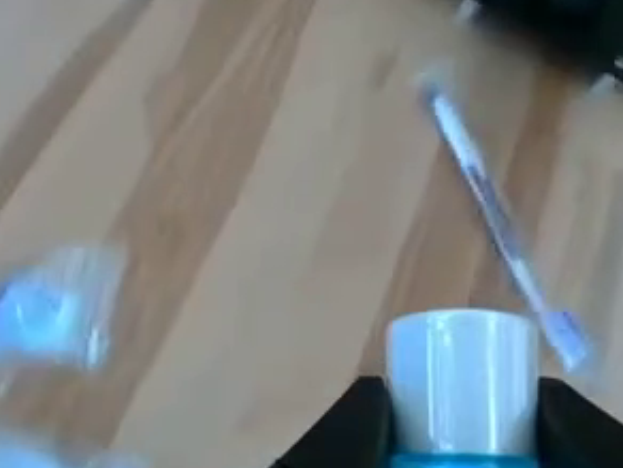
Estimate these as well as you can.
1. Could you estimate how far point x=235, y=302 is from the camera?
roughly 0.333 m
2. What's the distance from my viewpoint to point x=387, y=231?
roughly 0.370 m
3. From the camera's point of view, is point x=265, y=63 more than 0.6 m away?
no
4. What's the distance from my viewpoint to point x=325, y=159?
roughly 0.382 m
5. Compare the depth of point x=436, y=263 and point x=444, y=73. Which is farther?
point x=444, y=73
